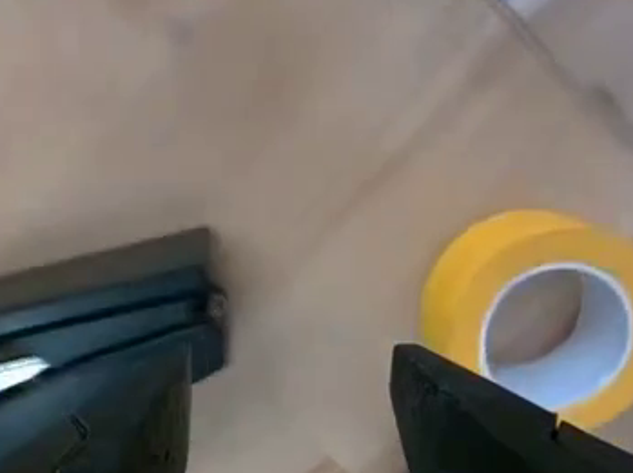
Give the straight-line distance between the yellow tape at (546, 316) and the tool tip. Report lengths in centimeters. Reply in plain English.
Roughly 12.1 cm.
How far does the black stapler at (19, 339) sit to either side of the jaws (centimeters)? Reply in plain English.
Around 7.5 cm left.
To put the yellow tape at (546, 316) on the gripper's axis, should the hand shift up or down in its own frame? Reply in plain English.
Shift down.
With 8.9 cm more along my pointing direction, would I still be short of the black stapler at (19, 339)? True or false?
false
